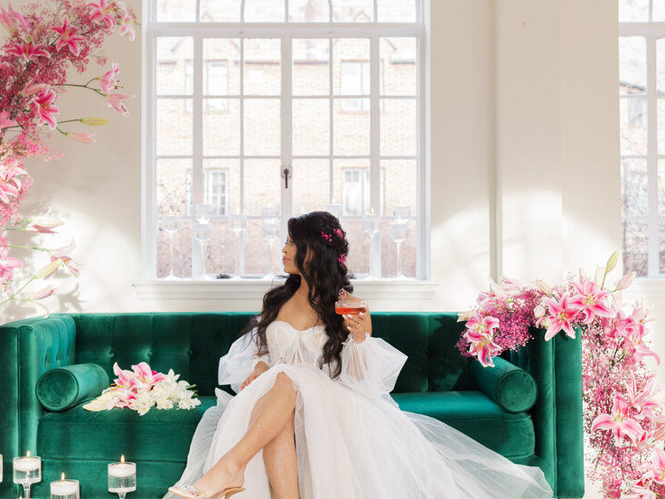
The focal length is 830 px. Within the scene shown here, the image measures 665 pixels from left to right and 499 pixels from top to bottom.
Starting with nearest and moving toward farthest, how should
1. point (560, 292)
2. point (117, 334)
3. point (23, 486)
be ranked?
point (23, 486)
point (560, 292)
point (117, 334)

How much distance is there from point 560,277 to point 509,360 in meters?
0.67

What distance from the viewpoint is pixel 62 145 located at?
4.17 meters

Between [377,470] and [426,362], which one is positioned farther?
[426,362]

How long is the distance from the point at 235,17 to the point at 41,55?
142 centimetres

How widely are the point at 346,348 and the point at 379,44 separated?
6.66ft

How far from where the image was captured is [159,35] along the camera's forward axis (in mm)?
4460

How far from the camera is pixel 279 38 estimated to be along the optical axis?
4512mm

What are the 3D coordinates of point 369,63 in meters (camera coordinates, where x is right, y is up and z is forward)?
(0.20, 1.02, 4.54)

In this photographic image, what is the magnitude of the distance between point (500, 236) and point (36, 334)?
2.27m

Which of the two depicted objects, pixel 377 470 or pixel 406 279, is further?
pixel 406 279

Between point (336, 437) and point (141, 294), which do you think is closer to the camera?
point (336, 437)

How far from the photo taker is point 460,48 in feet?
14.1

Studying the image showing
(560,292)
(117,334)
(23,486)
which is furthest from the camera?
(117,334)

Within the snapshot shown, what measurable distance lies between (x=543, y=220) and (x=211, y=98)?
1861 millimetres

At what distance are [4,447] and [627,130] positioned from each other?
353cm

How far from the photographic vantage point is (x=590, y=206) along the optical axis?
14.3 feet

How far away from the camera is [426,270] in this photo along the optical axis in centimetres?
439

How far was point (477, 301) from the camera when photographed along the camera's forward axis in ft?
12.2

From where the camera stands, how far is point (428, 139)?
4335mm

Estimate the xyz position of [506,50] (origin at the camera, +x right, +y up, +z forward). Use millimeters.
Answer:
(872, 1001, 4195)

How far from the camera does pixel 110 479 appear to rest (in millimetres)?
2708

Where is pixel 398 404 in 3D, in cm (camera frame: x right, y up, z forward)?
(27, -64, 343)
